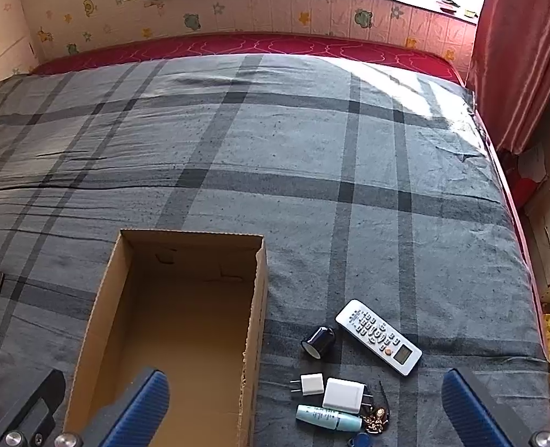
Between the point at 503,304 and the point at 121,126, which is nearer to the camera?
the point at 503,304

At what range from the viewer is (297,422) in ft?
1.246

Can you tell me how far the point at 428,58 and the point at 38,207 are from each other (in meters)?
1.378

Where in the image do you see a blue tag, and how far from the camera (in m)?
(360,441), 0.357 m

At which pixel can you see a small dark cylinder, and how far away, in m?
[318,341], 0.424 m

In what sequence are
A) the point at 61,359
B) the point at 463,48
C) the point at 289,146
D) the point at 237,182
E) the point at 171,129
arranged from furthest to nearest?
the point at 463,48 > the point at 171,129 > the point at 289,146 > the point at 237,182 > the point at 61,359

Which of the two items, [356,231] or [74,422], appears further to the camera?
[356,231]

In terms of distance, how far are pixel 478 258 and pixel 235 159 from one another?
1.703 feet

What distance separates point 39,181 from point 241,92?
581 mm

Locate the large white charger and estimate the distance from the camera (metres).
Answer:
[344,395], 0.384 metres

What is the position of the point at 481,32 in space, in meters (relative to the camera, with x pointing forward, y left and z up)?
(0.882, -0.701, 0.727)

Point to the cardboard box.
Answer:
(255, 331)

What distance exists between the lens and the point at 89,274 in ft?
1.767

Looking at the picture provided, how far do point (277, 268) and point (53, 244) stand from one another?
1.560 feet

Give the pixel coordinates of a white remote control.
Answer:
(378,337)

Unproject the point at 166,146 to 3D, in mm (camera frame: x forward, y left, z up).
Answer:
(736, 252, 183)

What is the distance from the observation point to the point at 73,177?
70.6 cm

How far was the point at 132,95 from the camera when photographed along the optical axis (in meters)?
0.882

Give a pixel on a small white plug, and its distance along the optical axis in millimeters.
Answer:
[310,384], 398 millimeters

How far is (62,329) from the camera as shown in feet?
1.539

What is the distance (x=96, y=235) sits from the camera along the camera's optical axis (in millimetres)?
592

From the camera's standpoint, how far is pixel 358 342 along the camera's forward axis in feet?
1.469

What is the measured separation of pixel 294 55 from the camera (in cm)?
94.7
